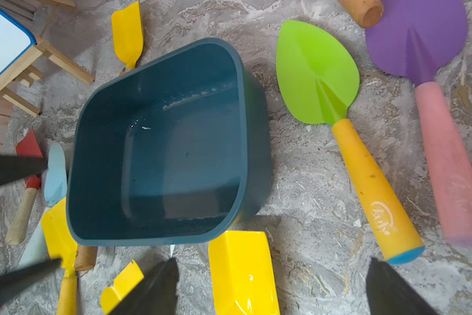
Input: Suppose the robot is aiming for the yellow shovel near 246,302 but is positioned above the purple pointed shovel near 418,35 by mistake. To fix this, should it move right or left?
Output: Left.
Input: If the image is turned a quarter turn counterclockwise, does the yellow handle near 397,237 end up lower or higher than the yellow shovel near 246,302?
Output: Higher.
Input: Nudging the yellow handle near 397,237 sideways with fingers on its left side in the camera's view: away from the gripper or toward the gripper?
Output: Away from the gripper.
